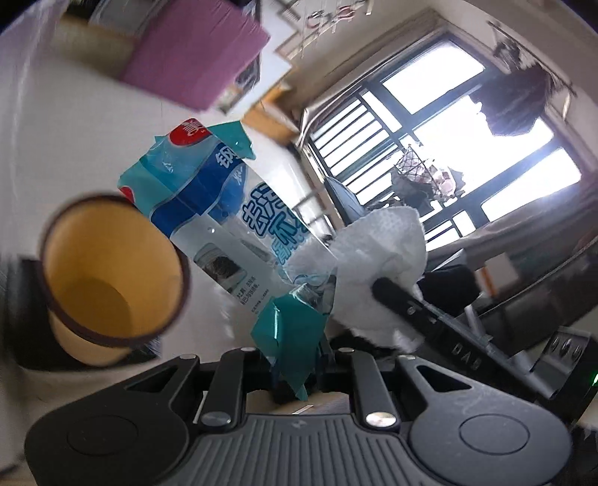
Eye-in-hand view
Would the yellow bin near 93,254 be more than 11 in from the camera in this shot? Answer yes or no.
Yes.

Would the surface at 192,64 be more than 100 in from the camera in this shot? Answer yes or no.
No.

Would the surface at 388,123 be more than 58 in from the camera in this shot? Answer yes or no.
Yes.

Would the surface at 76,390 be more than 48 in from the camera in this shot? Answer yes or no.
No.

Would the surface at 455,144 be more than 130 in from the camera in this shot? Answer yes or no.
No.

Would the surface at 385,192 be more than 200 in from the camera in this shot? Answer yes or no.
No.

